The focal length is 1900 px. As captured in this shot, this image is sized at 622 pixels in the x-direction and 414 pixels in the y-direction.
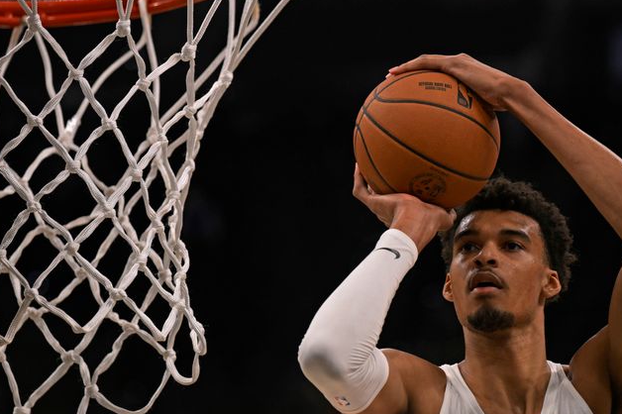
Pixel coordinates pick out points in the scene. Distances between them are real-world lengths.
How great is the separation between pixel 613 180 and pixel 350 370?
3.09 ft

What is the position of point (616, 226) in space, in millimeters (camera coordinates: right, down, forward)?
(726, 46, 4511)

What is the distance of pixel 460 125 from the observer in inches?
176

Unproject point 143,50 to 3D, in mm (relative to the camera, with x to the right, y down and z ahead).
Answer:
(-1343, -1256, 15221)

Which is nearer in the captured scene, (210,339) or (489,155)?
(489,155)

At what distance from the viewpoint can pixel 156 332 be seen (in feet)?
14.7

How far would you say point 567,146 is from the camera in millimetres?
4605

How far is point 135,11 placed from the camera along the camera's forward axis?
5703 millimetres

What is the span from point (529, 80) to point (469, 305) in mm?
12865

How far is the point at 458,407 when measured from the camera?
4.85 meters

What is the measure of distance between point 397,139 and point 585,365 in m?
0.97

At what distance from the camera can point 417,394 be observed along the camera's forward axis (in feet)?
15.6

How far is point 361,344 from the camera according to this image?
3993 mm

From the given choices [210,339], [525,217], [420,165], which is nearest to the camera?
[420,165]

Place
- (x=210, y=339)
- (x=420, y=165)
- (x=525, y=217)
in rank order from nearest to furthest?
(x=420, y=165) < (x=525, y=217) < (x=210, y=339)

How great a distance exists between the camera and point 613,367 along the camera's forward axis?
4923mm

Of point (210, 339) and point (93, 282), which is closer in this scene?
point (93, 282)

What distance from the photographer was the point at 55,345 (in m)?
4.58

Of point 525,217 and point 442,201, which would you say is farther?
point 525,217

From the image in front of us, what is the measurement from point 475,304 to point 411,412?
1.32 feet

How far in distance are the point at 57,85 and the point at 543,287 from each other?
9.62 metres

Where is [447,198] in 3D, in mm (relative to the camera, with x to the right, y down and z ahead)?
(323, -20, 4504)

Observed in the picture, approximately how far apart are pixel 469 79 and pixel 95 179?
163 centimetres
